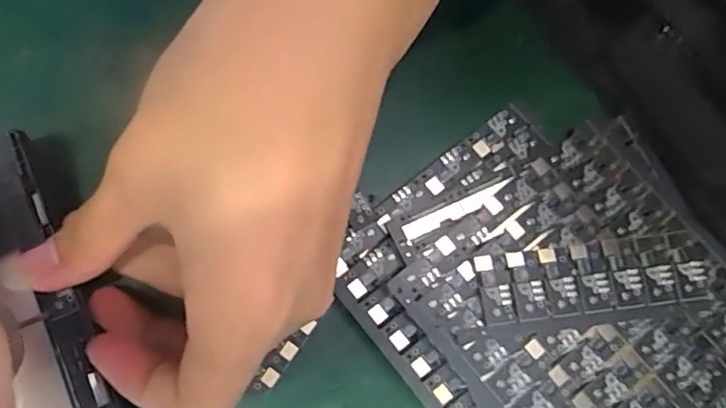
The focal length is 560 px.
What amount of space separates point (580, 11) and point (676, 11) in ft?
0.140

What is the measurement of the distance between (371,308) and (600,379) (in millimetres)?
86

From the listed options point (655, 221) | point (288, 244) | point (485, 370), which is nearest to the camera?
point (288, 244)

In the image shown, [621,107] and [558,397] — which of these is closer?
[558,397]

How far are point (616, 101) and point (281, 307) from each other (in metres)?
0.171

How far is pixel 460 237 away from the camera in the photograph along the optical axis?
0.752 ft

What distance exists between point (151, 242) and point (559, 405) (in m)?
0.159

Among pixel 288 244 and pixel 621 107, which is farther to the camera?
pixel 621 107

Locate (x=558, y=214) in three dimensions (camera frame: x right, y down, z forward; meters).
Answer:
(0.072, 0.004, 0.239)

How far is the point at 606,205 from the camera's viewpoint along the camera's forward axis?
243 millimetres

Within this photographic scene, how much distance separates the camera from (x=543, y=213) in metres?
0.238

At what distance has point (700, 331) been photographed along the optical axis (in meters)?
0.239

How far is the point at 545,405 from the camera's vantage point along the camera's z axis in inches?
8.76

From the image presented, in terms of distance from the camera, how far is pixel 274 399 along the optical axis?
0.212 metres

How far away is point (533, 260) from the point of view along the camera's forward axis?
230 mm

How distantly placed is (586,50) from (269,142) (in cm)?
15.9

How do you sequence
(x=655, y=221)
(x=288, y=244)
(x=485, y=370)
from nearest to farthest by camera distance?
1. (x=288, y=244)
2. (x=485, y=370)
3. (x=655, y=221)

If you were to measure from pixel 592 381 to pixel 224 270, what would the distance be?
0.503 ft

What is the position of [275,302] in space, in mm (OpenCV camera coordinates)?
(-24, 26, 147)

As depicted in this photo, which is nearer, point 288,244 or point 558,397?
point 288,244

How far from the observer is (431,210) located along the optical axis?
0.755 ft

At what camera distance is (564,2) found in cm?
24.7

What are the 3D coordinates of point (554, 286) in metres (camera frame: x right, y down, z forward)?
(0.068, 0.031, 0.230)
